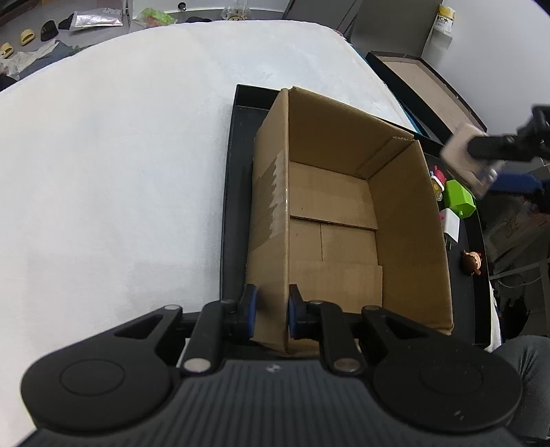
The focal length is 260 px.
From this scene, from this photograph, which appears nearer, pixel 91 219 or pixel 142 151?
pixel 91 219

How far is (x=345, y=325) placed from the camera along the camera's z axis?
81 millimetres

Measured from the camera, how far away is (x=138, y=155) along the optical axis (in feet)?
0.792

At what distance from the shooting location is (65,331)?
6.46 inches

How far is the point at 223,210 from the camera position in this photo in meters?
0.247

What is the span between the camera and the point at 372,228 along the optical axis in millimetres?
259

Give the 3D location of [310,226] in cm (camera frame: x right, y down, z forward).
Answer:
(4.0, -0.2, 24.4)

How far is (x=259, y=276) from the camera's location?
165 mm

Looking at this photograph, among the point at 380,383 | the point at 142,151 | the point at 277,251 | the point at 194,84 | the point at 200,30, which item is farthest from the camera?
the point at 200,30

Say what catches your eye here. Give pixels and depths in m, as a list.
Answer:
- white bed (120,155): 0.236 m
- black tray (237,178): 0.265 m
- open box (330,219): 0.249 m

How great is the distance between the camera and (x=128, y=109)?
0.255 m

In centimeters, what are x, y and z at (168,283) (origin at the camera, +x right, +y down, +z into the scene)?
(-8.9, 4.8, 21.2)

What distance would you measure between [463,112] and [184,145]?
0.875m

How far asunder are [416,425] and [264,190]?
16.8 centimetres

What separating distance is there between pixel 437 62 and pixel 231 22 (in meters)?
0.766

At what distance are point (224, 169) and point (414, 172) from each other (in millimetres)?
195

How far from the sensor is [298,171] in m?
0.261

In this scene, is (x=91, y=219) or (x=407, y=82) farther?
(x=407, y=82)
